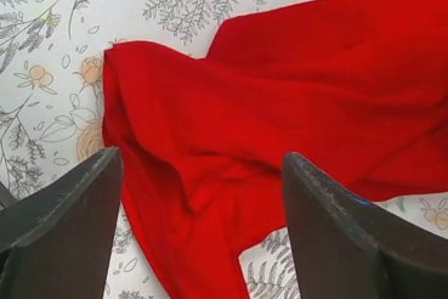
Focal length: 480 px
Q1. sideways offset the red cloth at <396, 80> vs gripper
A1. right 5.3 inches

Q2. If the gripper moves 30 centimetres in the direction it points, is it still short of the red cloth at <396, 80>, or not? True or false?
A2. false

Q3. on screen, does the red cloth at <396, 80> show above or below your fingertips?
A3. above

